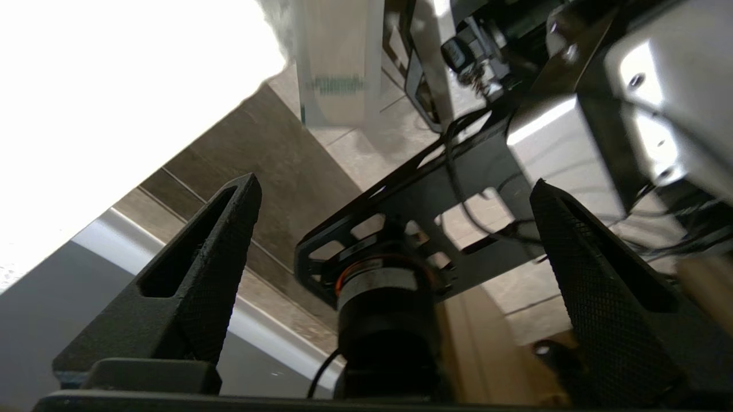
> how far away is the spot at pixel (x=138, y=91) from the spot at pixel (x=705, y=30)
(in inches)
11.8
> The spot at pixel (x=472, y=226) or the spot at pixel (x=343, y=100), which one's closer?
spot at pixel (x=343, y=100)
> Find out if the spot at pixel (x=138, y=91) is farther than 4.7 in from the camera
Yep
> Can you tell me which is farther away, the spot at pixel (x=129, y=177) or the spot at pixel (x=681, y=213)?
spot at pixel (x=681, y=213)
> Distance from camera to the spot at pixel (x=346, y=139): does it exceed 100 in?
Nope
